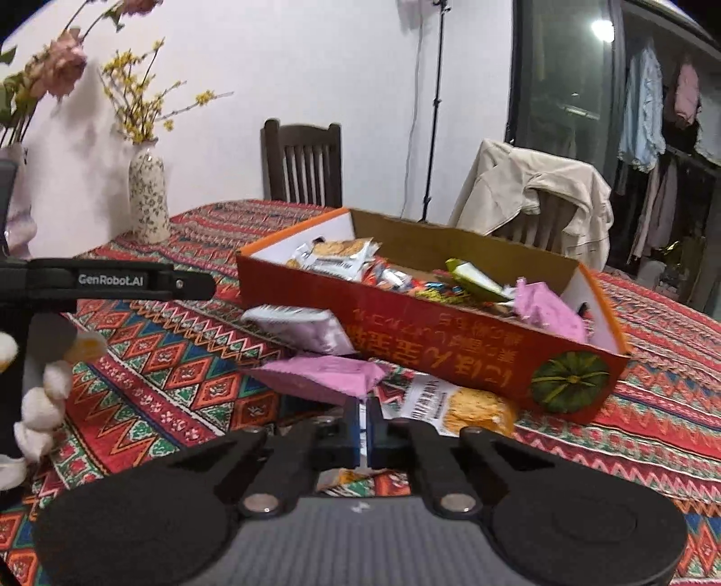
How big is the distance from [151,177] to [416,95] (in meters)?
1.540

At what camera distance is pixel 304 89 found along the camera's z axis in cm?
90.0

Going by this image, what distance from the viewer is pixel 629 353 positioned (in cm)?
17.8

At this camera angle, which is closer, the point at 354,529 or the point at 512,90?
the point at 354,529

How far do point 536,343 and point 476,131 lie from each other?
1789mm

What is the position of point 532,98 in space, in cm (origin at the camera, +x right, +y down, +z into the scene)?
(98.6, -130.4, 141.1)

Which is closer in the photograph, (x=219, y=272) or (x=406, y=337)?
(x=406, y=337)

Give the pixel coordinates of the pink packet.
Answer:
(322, 377)

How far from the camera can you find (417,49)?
4.523 ft

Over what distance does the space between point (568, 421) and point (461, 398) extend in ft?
0.313

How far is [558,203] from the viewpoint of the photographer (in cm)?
95.9

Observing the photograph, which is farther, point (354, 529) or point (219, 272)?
point (219, 272)

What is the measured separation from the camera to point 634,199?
2.107 metres

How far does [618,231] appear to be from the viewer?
2.369 m

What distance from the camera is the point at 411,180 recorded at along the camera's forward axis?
5.651ft

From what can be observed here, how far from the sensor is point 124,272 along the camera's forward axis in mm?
142

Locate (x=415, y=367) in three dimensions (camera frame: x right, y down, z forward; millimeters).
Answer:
(42, 32, 255)

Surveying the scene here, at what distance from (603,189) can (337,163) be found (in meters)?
0.968
